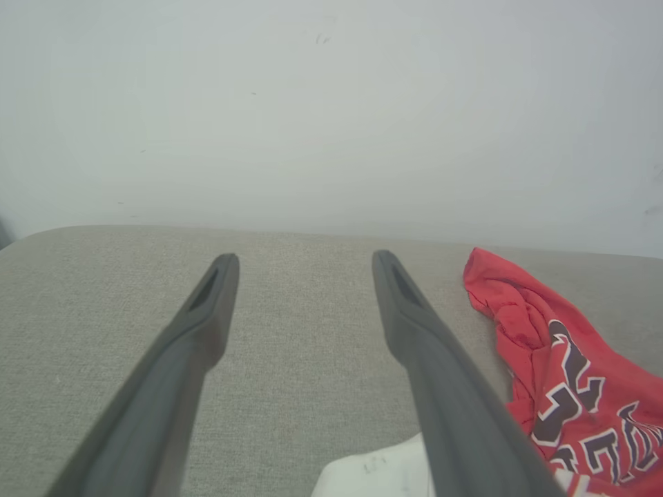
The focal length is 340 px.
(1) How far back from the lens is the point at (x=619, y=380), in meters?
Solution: approximately 0.26 meters
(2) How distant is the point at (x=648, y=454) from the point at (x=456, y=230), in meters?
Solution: approximately 0.53 meters
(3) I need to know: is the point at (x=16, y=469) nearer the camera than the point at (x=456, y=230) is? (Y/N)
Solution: Y
